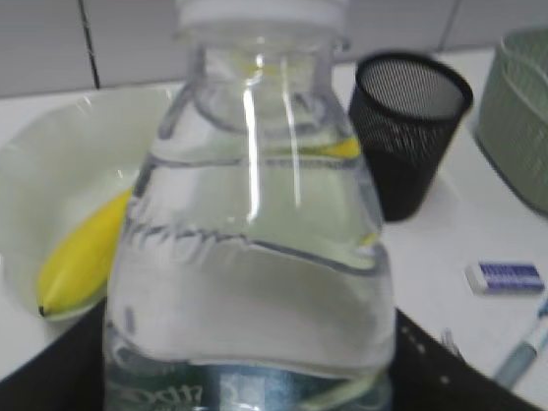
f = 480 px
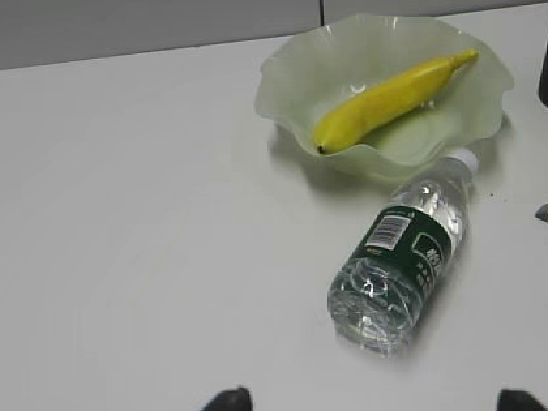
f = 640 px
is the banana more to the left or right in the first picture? left
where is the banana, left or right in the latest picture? right
